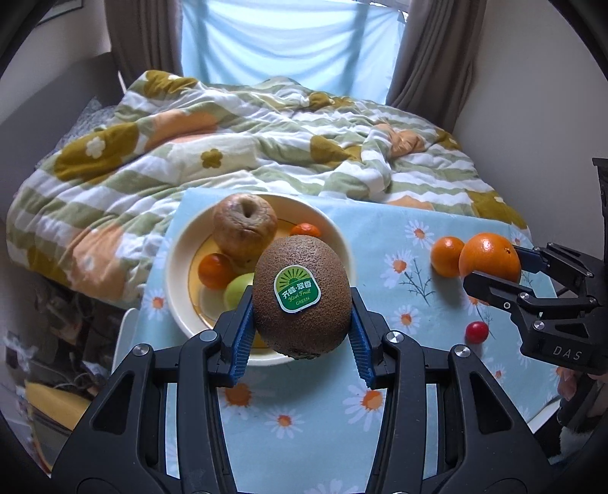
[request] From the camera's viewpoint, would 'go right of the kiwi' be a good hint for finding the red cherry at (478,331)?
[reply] Yes
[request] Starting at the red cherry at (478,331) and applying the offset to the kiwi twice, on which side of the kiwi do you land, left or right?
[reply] Left
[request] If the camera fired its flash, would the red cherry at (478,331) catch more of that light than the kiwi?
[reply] No
